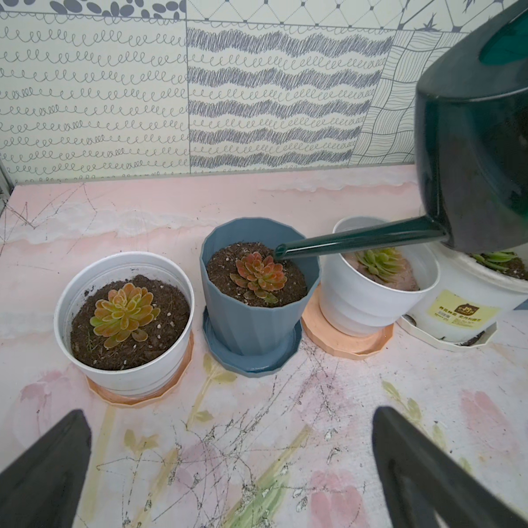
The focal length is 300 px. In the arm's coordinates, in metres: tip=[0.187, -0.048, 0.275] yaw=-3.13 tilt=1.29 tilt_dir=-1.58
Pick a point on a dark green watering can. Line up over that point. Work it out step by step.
Dark green watering can: pixel (526, 123)
Going straight down, the gripper lands: below the image
Offset right in the image ≈ 0.174 m
Offset up in the image ≈ 0.142 m
Image right, in the arm's axes = (cos(yaw), sin(yaw)) = (cos(-3.13), sin(-3.13)) = (-1.000, -0.012)
Image up, in the arm's axes = (-sin(yaw), cos(yaw)) = (0.012, -1.000)
Move = offset right * image right + offset up * image up = 0.174 * (-1.000, -0.012) + 0.142 * (0.012, -1.000) = (-0.172, -0.144) m
New position = tip + move = (0.187, -0.048) + (-0.172, -0.144) = (0.015, -0.192) m
Distance to move = sqrt((-0.172)^2 + (-0.144)^2) = 0.224 m
Lined up to begin with (within 0.02 m)? 0.224 >= 0.02, so no
